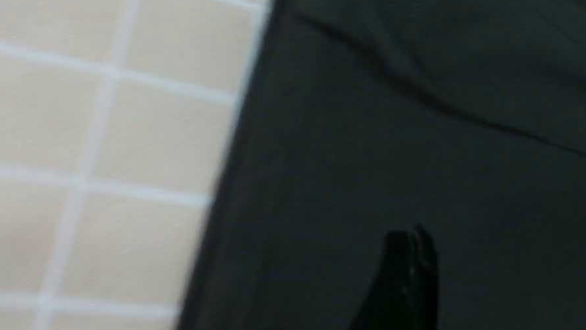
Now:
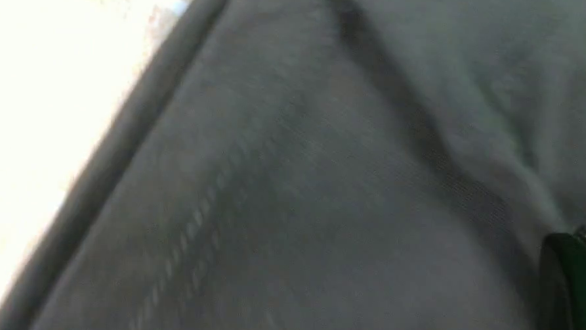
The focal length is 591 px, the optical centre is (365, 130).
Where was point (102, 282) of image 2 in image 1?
[286, 34]
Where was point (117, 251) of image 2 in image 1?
[288, 21]
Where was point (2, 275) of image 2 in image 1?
[249, 36]
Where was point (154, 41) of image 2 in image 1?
out of view
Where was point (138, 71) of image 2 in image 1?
out of view
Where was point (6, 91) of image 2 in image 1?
out of view
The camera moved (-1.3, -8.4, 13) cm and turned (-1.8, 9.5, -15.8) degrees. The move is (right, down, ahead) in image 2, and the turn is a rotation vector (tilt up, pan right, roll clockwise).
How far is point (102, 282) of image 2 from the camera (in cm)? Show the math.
In image 1: (286, 34)
Lens distortion: small
Without the rotation = (286, 34) rotated by (1.8, -9.5, 15.8) degrees = (217, -21)
Disparity in y = -21 - 282 = -303 px
Pixels from centre = -21 - 130 = -151 px
Depth = (focal length * move down - pixels from centre * move ahead) / disparity = (591 * (-8.4) - (-151) * 13) / (-303) = (-4964.4 - (-1963)) / (-303) = -3001.4 / (-303) = 9.9 cm
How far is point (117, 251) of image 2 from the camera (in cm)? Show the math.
In image 1: (288, 21)
Lens distortion: small
Without the rotation = (288, 21) rotated by (1.8, -9.5, 15.8) degrees = (223, -33)
Disparity in y = -33 - 251 = -284 px
Pixels from centre = -33 - 130 = -163 px
Depth = (focal length * move down - pixels from centre * move ahead) / disparity = (591 * (-8.4) - (-163) * 13) / (-284) = (-4964.4 - (-2119)) / (-284) = -2845.4 / (-284) = 10.0 cm
